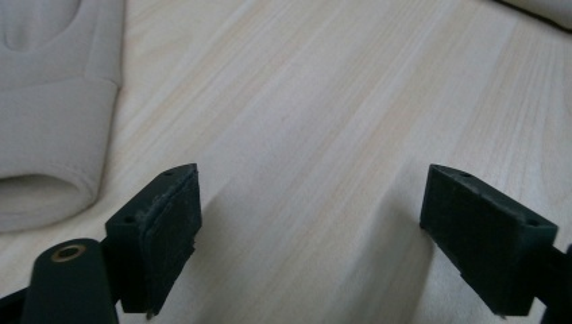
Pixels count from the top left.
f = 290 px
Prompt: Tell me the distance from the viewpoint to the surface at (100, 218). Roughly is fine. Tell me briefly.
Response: It's roughly 11 centimetres from the lens.

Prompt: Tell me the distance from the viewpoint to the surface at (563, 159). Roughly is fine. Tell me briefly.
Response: It's roughly 12 centimetres from the lens.

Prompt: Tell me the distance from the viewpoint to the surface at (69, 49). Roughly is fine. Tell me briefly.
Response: It's roughly 14 centimetres from the lens.

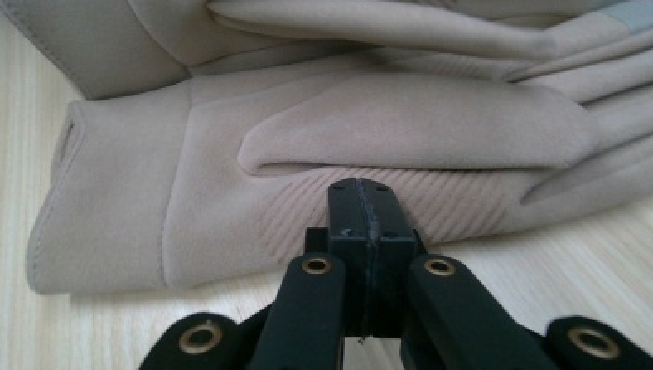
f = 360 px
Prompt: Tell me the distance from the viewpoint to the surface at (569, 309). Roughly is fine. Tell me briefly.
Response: It's roughly 10 centimetres from the lens.

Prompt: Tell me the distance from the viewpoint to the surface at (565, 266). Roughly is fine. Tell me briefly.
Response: It's roughly 11 centimetres from the lens.

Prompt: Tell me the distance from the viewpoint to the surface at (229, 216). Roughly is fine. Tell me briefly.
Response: It's roughly 10 centimetres from the lens.

